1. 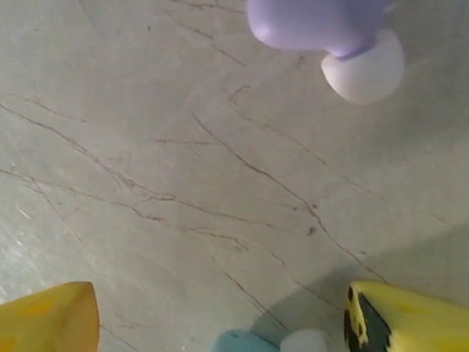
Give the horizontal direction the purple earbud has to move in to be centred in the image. left
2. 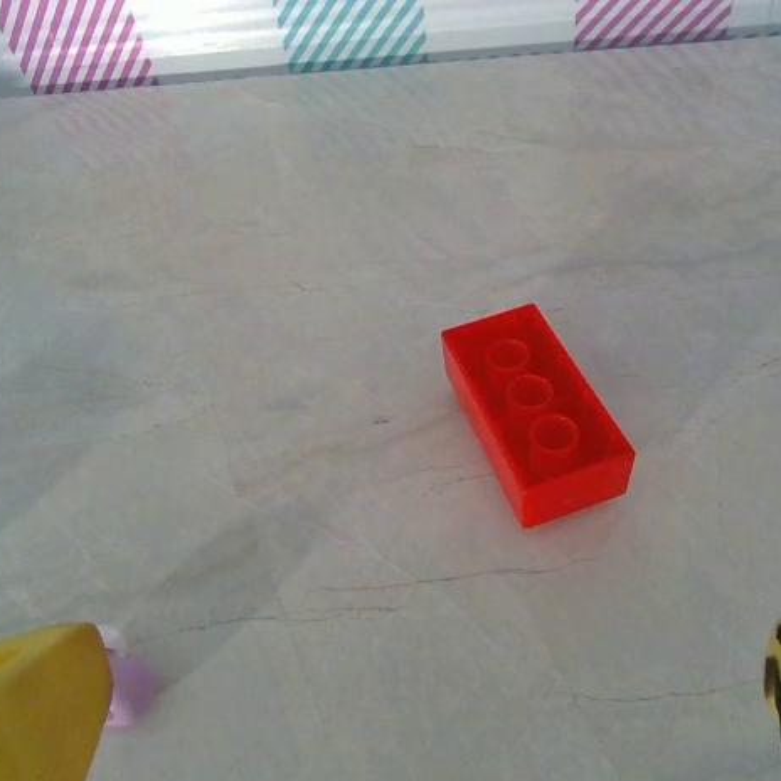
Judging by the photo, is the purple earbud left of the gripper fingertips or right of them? left
